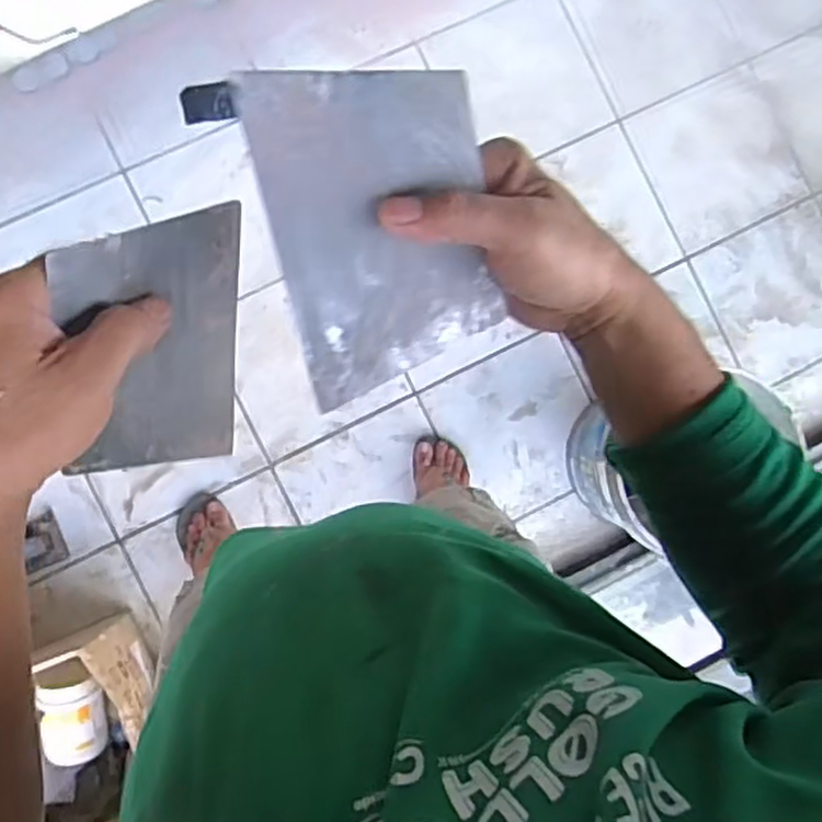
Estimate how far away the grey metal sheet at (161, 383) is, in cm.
38.8
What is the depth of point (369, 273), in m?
0.338
